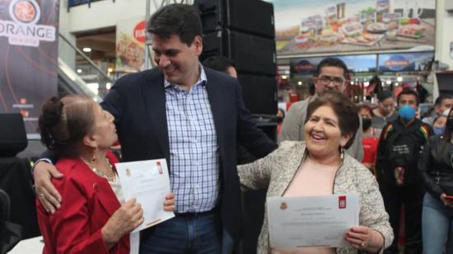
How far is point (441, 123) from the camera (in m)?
4.992
